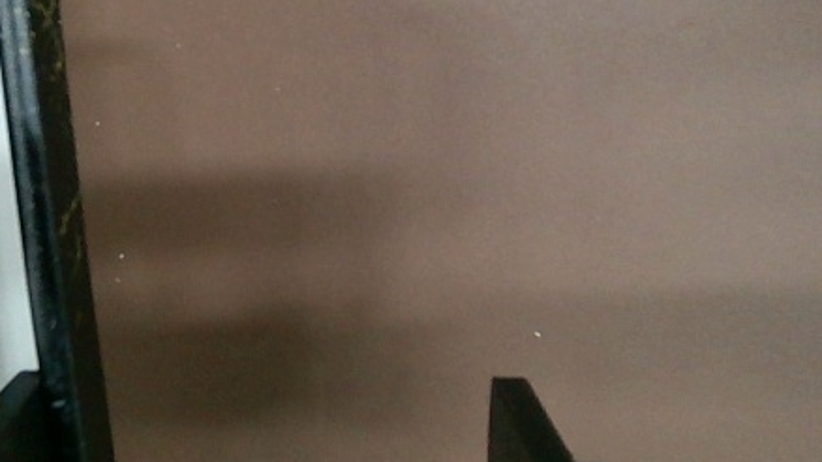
Which way, up or down in the wrist camera picture, should the jaws move so they point straight at the handle at (38,173)? Answer: Nudge it up.
Which way must you shift to be aligned with the handle at (38,173): left or right? Answer: My answer: left.
what depth is the handle at (38,173) at Answer: Somewhere near 12.7 centimeters.
